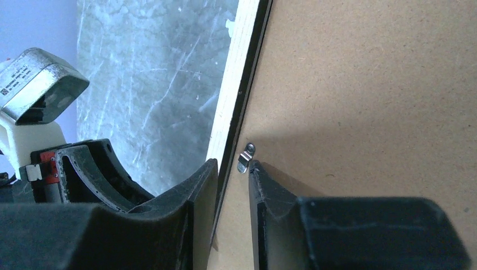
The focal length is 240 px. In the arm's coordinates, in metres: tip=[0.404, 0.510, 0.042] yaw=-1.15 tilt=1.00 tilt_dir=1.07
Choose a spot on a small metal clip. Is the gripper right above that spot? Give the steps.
Small metal clip: pixel (251, 152)
Going straight down, the gripper lands at: (252, 159)
Offset right in the image ≈ 0.000 m
Offset up in the image ≈ 0.004 m
Image right, in the arm's axes = (cos(yaw), sin(yaw)) = (cos(-1.15), sin(-1.15)) = (0.408, -0.913)
Image up, in the arm's axes = (-sin(yaw), cos(yaw)) = (0.913, 0.408)
Move = offset right × image right + offset up × image up = 0.000 × (0.408, -0.913) + 0.004 × (0.913, 0.408) = (0.004, 0.002) m
Goal = tip + move = (0.404, 0.510) + (0.004, 0.002) = (0.408, 0.512) m
Length of the move = √(0.004² + 0.002²) = 0.004 m
Lined up (within 0.02 m)? 0.004 < 0.02, so yes
